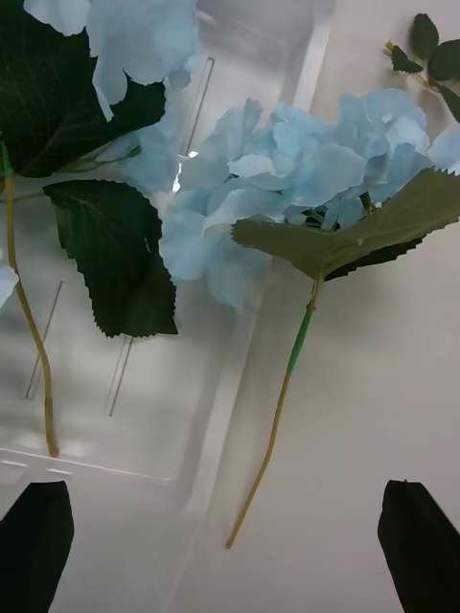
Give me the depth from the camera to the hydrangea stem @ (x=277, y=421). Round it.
27 cm

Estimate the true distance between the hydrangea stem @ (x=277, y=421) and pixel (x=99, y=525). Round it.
14 cm

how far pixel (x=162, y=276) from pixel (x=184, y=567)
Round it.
20 cm

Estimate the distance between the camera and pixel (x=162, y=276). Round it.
23 cm

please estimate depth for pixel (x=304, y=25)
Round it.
25 cm

